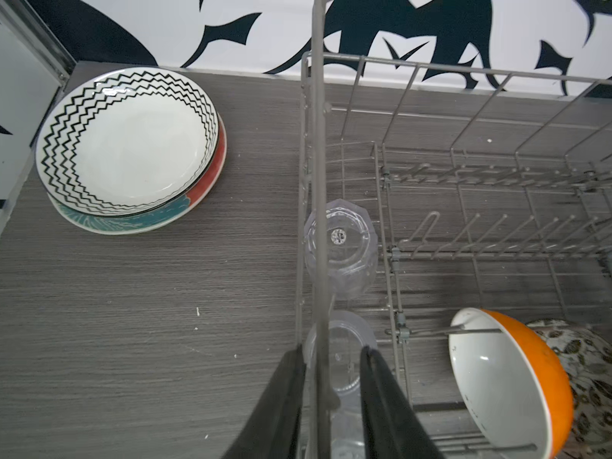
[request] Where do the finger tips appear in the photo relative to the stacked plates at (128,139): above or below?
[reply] below
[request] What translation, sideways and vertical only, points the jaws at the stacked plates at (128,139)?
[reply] left: 0.280m / up: 0.021m
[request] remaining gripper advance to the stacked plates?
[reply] 0.308m
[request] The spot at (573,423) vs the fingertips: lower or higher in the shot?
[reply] lower
